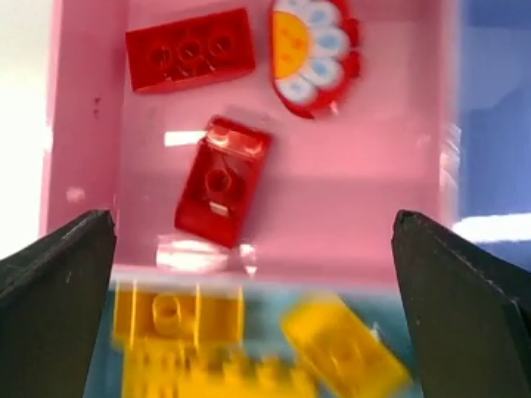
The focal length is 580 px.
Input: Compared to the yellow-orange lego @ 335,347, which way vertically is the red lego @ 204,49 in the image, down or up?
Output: up
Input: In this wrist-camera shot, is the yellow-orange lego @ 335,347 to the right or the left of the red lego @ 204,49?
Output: right
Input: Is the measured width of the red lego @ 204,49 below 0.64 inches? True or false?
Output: false
